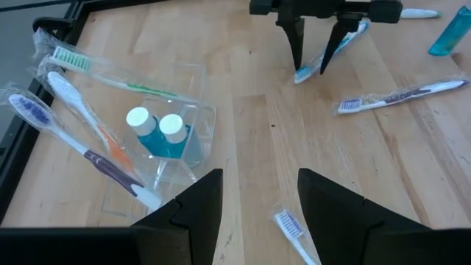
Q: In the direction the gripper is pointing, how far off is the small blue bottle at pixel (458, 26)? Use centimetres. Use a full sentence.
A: The approach-axis offset between the TCP and the small blue bottle at pixel (458, 26) is 24.9cm.
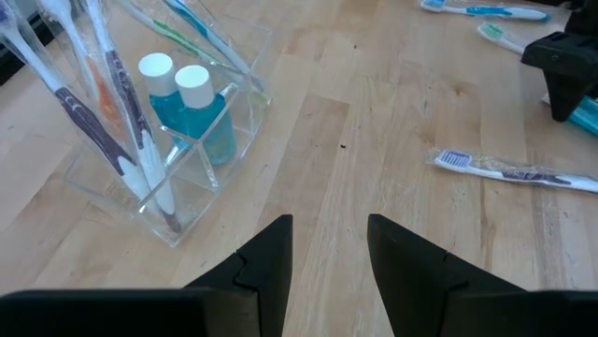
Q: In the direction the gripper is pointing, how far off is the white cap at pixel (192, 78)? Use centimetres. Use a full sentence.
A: The approach-axis offset between the TCP and the white cap at pixel (192, 78) is 11.0cm.
